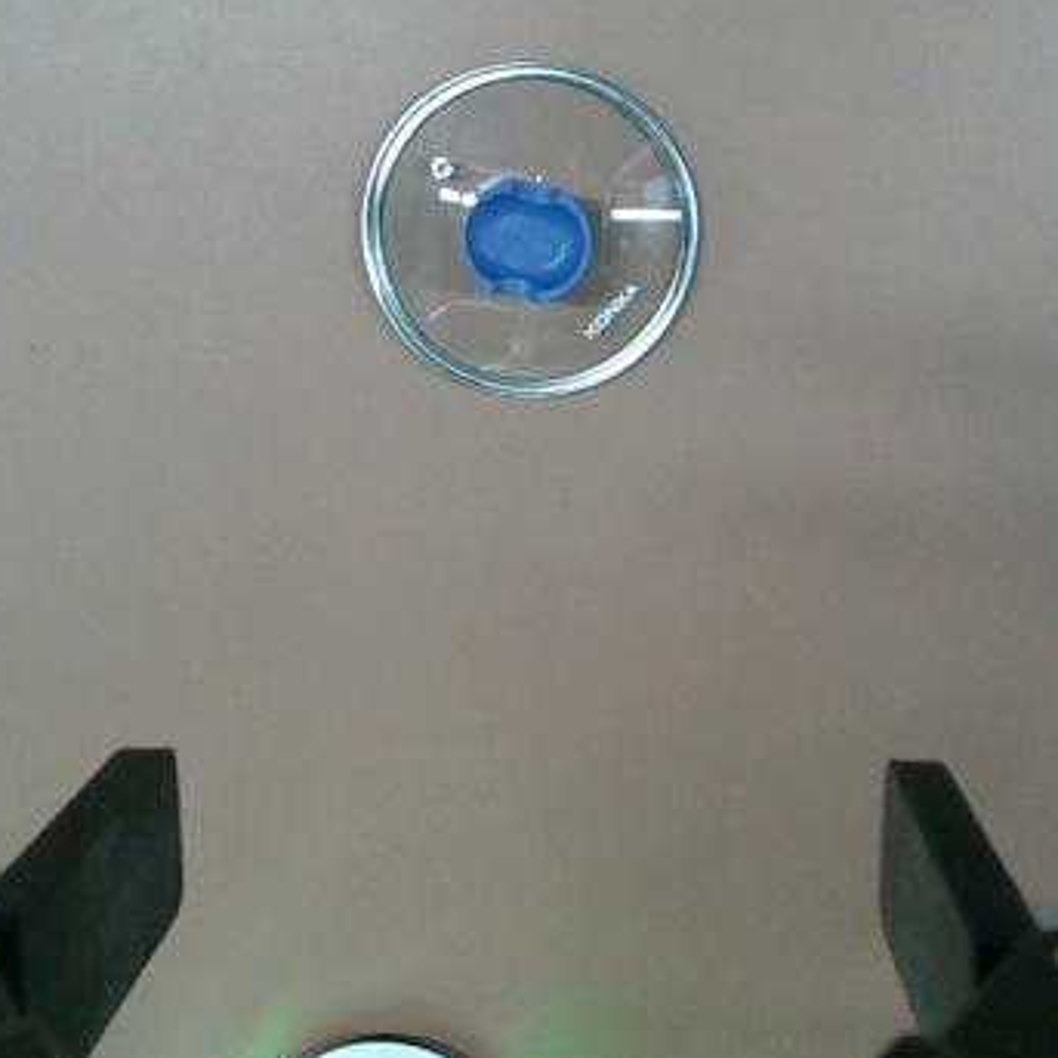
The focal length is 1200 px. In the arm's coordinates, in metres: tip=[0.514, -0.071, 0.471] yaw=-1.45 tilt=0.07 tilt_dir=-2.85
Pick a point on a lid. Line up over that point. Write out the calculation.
Lid: at (532, 229)
Going straight down, the gripper lands at: (579, 358)
Gap right in the image ≈ -0.020 m
Gap up in the image ≈ 0.070 m
Image right, in the arm's axes = (cos(yaw), sin(yaw)) = (cos(-1.45), sin(-1.45)) = (0.121, -0.993)
Image up, in the arm's axes = (-sin(yaw), cos(yaw)) = (0.993, 0.121)
Move = gap right × image right + gap up × image up = -0.020 × (0.121, -0.993) + 0.070 × (0.993, 0.121) = (0.067, 0.028) m
Target = tip + move = (0.514, -0.071) + (0.067, 0.028) = (0.581, -0.043) m
Length of the move = √(0.067² + 0.028²) = 0.073 m
Lined up already (within 0.02 m)? 0.073 ≥ 0.02, so no
